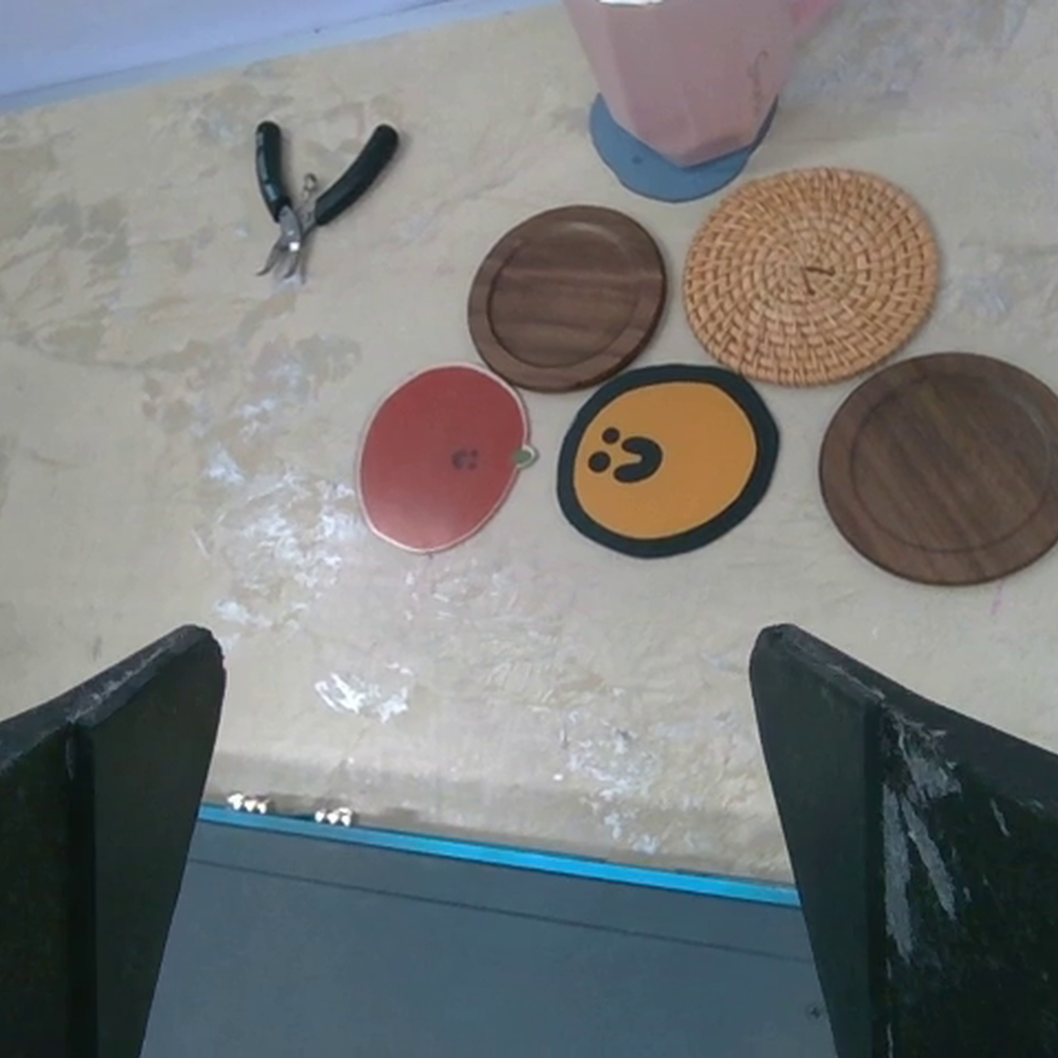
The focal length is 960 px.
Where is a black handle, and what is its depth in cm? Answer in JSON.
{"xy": [378, 153], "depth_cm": 47.3}
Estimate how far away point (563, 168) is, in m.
0.45
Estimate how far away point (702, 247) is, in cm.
40.9
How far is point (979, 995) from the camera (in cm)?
8.2
